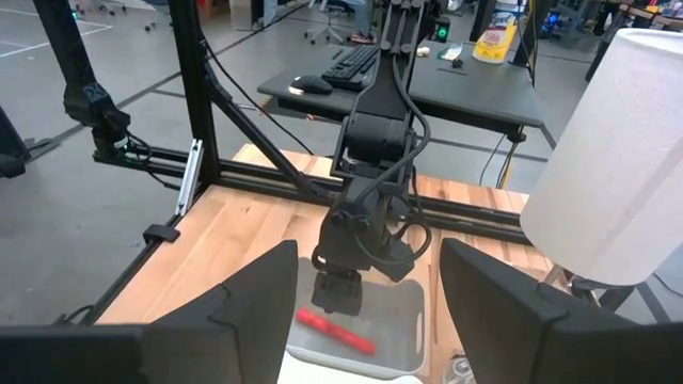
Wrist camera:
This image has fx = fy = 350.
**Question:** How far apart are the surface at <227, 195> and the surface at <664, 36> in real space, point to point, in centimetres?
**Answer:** 69.1 centimetres

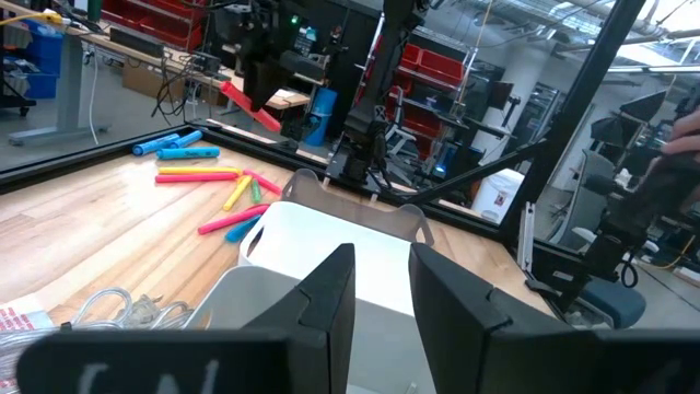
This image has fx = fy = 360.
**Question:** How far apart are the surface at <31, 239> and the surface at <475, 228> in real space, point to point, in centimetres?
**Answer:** 72.6 centimetres

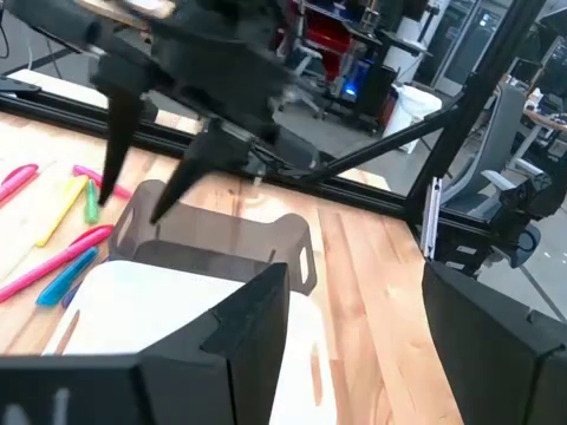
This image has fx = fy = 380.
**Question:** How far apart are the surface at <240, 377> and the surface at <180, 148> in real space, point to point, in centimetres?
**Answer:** 64.3 centimetres

